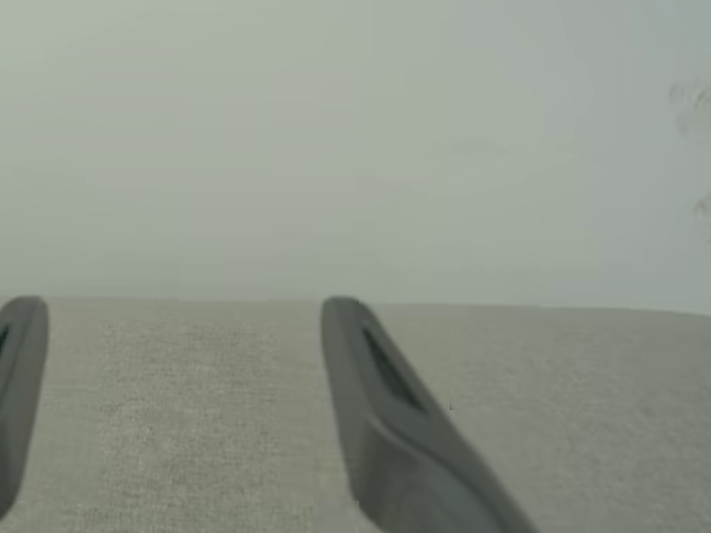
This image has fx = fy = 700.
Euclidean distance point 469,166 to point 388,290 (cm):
13.9
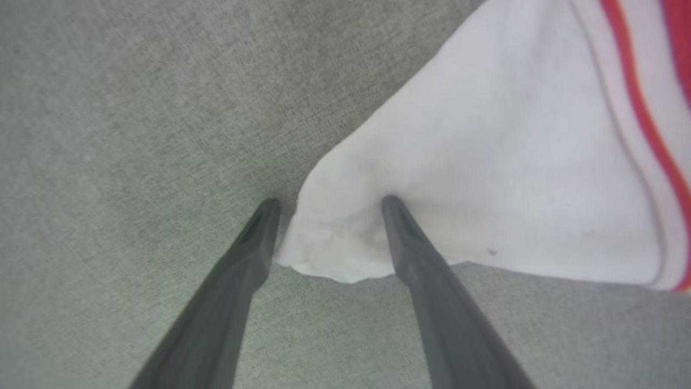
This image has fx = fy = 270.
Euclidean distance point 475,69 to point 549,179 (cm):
4.6
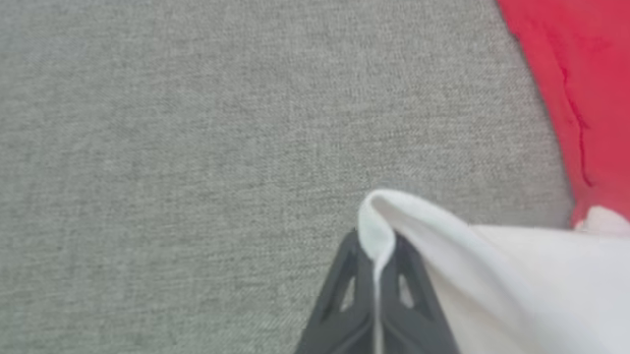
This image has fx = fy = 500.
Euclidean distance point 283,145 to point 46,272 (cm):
7.2
